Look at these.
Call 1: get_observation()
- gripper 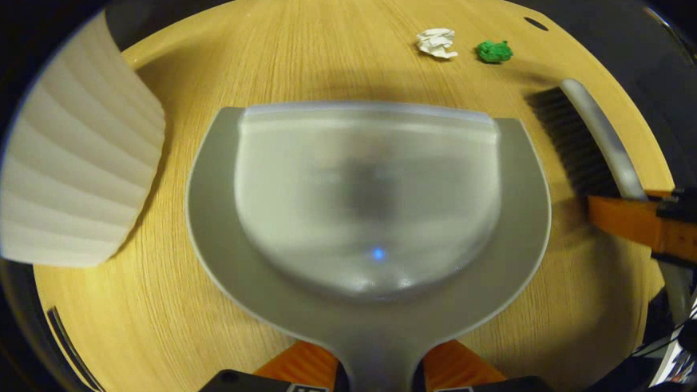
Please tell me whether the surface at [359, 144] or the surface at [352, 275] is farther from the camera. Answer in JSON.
{"estimate": "surface at [359, 144]"}
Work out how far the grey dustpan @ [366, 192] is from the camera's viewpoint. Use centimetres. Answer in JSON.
{"estimate_cm": 15.7}
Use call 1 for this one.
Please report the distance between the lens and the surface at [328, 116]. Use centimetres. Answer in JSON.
{"estimate_cm": 16.5}
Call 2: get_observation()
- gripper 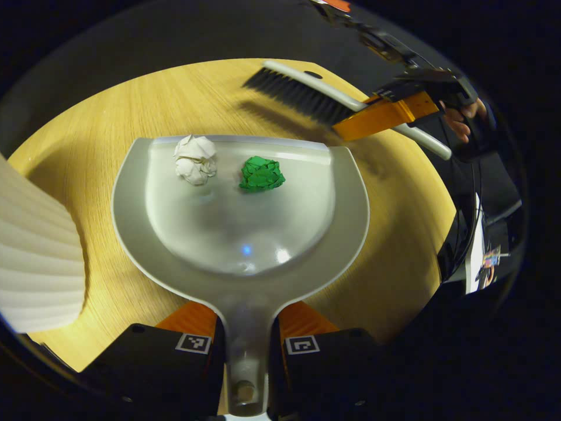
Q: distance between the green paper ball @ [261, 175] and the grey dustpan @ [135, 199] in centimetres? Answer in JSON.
{"estimate_cm": 12.0}
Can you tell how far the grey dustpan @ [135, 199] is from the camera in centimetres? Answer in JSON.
{"estimate_cm": 13.0}
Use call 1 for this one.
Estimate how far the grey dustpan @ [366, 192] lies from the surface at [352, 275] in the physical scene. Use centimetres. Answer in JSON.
{"estimate_cm": 5.8}
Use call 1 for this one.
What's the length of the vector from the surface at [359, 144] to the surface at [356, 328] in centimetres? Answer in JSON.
{"estimate_cm": 12.4}
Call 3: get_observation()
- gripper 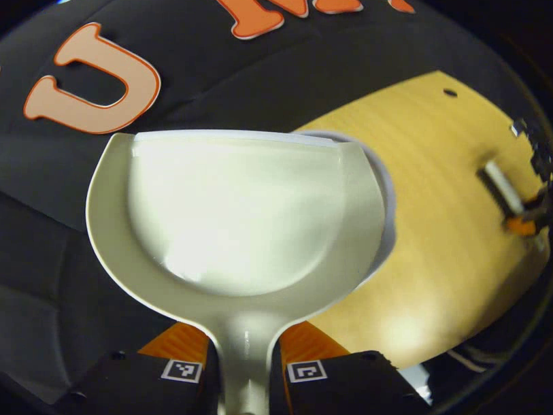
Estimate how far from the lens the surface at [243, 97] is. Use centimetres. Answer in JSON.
{"estimate_cm": 47.5}
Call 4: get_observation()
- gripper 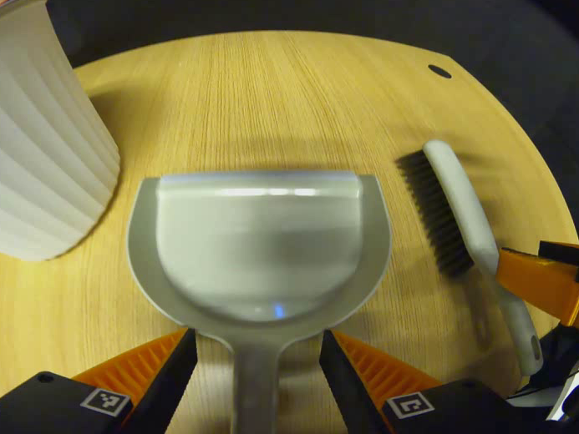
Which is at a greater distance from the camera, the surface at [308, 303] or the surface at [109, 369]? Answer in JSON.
{"estimate": "surface at [308, 303]"}
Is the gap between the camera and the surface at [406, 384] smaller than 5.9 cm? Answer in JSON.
{"estimate": false}
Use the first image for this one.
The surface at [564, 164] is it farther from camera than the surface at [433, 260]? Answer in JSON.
{"estimate": true}
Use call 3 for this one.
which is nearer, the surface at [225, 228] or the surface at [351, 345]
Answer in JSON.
{"estimate": "surface at [225, 228]"}
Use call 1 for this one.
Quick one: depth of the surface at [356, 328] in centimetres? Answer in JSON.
{"estimate_cm": 10.8}
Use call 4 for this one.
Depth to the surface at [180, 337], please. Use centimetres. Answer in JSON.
{"estimate_cm": 12.1}
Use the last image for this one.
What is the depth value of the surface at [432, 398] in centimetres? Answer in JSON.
{"estimate_cm": 6.8}
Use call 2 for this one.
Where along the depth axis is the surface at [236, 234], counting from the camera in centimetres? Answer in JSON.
{"estimate_cm": 15.9}
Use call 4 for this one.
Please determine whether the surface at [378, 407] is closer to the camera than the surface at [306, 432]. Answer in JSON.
{"estimate": true}
